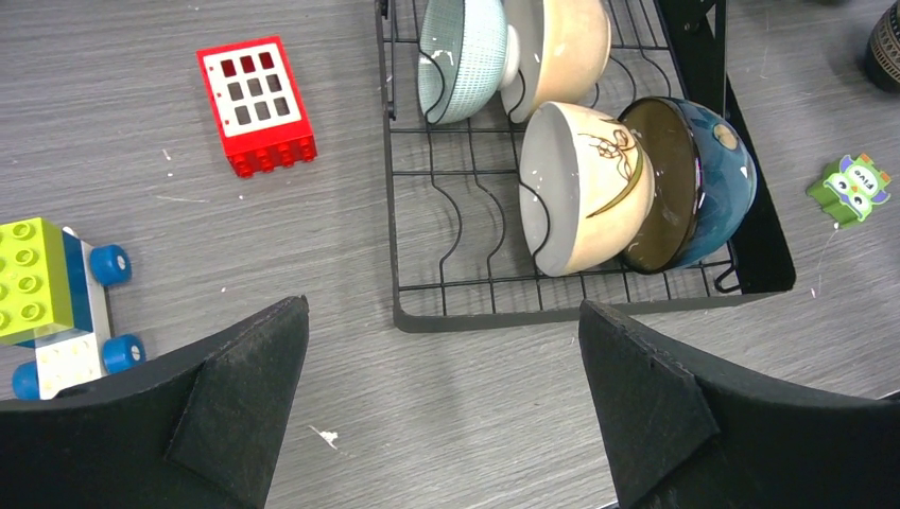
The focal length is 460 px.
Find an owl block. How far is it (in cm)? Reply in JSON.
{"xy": [848, 191], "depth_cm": 42.0}
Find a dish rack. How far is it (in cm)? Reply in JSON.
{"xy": [470, 281], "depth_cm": 34.0}
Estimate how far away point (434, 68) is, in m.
0.384
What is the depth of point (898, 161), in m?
0.466
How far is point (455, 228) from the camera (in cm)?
36.7
